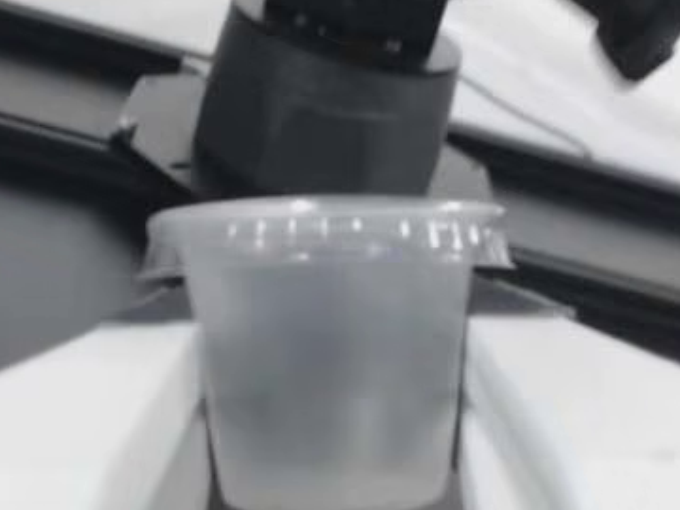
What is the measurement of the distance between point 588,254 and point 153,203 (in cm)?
24.2

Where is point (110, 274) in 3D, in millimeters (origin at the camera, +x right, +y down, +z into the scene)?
(-96, 8, 506)

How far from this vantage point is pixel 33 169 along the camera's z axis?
57.2cm

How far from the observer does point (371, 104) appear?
541mm

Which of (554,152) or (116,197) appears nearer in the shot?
(116,197)

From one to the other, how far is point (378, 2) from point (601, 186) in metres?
0.253

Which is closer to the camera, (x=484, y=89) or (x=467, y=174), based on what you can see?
(x=467, y=174)

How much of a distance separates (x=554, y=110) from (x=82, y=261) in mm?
474

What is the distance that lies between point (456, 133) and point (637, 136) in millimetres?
197

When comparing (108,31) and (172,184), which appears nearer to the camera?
(172,184)

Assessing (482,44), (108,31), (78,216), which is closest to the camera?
(78,216)

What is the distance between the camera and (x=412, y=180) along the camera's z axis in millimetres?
569

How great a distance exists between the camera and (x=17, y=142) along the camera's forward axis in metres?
0.570

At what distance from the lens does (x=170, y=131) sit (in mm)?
587

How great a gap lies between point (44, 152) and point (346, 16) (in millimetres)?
156

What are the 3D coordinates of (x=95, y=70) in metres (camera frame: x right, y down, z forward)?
(-0.143, -0.108, 0.704)

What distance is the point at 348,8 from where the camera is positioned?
0.551 metres

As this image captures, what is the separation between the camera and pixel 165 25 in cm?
83.5

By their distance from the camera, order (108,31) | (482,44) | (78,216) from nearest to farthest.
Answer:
(78,216) → (108,31) → (482,44)

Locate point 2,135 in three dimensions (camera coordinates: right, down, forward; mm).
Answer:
(-159, -57, 568)

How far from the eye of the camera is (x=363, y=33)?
1.827ft

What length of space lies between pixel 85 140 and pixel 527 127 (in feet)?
1.215

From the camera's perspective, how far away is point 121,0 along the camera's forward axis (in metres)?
0.849
